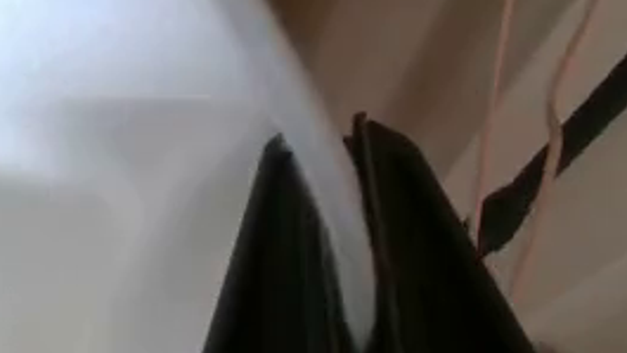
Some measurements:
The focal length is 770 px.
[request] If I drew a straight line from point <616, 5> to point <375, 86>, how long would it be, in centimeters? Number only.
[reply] 30.7
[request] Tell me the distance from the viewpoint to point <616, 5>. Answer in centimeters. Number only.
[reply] 68.9
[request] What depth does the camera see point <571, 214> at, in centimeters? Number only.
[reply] 93.6
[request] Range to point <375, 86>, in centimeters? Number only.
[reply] 92.3
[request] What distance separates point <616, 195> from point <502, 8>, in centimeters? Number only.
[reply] 27.6
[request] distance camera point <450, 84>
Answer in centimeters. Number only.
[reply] 85.5
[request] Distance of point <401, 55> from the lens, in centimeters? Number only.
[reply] 87.3
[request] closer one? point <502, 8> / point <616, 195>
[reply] point <502, 8>
